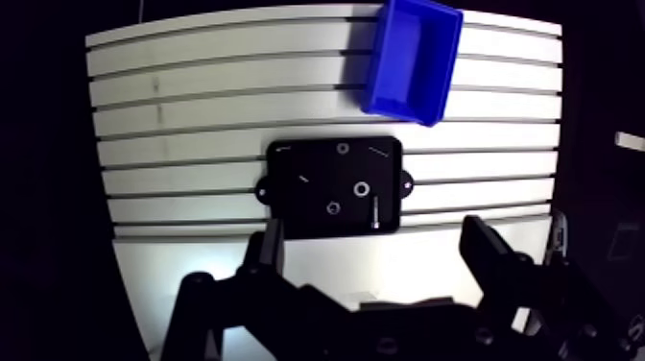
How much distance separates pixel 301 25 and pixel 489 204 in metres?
0.423

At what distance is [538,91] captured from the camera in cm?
52.6

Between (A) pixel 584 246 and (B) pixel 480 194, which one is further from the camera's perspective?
(A) pixel 584 246

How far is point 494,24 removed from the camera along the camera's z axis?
490mm

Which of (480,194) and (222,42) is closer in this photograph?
(222,42)

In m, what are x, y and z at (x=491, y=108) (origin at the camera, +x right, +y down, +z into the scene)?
(0.293, -0.121, 0.529)

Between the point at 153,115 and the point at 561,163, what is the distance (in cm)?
181.2

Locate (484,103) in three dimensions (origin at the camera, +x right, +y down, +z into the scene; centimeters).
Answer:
(27.8, -12.8, 52.7)

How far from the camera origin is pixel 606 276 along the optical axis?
1.784 m

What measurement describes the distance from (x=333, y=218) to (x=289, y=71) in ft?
0.753

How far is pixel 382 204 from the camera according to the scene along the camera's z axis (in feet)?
1.849

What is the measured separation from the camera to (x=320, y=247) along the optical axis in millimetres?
582

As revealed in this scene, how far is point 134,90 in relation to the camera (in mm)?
510

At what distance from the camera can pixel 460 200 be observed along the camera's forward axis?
1.885 feet

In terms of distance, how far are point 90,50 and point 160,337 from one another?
53.5cm

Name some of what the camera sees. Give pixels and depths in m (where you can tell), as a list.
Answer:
- blue bin (385, 66)
- counter (192, 114): 0.524 m
- black tray (287, 213)
- nut (334, 207): 0.561 m
- washer (361, 188): 0.557 m

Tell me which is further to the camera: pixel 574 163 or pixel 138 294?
pixel 574 163

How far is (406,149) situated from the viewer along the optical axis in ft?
1.812
